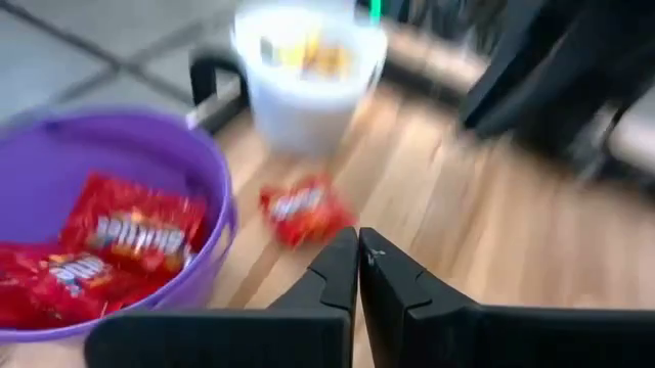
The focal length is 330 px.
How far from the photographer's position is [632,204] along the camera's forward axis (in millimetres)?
397

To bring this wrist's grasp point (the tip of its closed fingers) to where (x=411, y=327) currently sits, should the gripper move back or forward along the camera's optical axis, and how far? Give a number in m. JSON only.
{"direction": "back", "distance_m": 0.053}

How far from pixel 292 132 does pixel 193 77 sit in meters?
0.175

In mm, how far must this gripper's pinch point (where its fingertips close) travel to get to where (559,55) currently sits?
138

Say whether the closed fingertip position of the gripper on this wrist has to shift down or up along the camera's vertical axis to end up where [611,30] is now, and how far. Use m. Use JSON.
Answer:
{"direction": "up", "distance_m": 0.087}

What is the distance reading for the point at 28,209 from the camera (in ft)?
0.658

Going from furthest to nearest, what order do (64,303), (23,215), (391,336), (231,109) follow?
(231,109) > (23,215) > (64,303) > (391,336)

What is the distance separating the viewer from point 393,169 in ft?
1.229

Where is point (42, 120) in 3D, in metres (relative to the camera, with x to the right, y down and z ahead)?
(-0.174, -0.041, 0.199)

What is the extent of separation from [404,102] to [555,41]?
0.907 feet

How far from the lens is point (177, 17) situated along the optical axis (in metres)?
2.135

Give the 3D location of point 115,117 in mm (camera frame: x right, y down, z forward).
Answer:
(-141, -46, 216)

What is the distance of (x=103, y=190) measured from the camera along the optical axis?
0.744ft

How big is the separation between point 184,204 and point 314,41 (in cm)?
23.4

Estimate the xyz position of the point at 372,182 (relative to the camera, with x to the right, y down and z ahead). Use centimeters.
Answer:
(4.5, -0.5, 35.8)

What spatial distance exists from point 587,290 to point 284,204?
304 mm

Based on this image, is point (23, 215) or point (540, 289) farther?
point (540, 289)

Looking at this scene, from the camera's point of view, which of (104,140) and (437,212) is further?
(437,212)

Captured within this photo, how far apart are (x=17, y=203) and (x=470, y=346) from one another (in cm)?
25.7

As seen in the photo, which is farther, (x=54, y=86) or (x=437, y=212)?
(x=54, y=86)

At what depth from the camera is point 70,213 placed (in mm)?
218

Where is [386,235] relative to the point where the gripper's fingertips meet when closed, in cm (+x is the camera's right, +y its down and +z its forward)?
(4.4, 2.8, 21.0)

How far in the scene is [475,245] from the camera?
328mm

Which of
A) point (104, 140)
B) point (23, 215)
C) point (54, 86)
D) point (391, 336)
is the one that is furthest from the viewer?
point (54, 86)

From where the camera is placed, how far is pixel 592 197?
394 mm

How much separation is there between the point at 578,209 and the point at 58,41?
241.0 cm

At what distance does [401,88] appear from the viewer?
1.562ft
